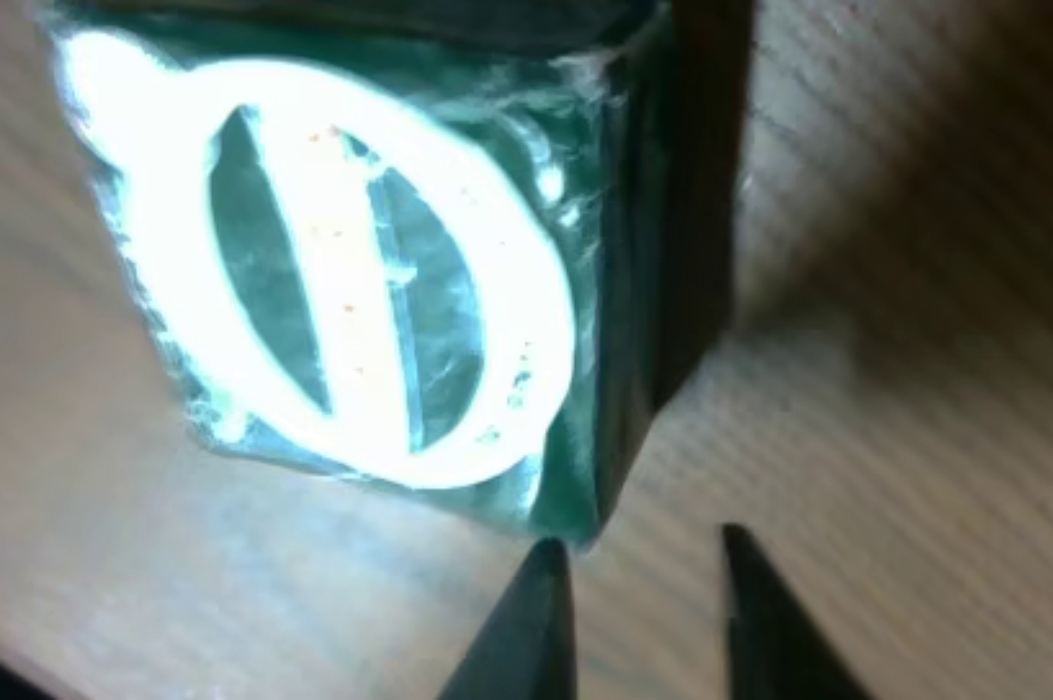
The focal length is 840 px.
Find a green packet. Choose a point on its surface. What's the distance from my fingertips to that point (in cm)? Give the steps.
Where the fingertips would meet: pixel (621, 601), depth: about 9.5 cm
Green packet: pixel (377, 142), depth: about 8.1 cm
Forward = object depth - fingertip depth = 8.1 - 9.5 = -1.4 cm
Right of the fingertips: about -2.4 cm
Down from the fingertips: about -5.0 cm
Distance = sqrt(forward^2 + right^2 + down^2) = sqrt((-1.4)^2 + (-2.4)^2 + (-5.0)^2) = 5.7 cm
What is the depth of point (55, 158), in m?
0.128
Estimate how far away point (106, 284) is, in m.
0.142
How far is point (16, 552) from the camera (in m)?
0.214
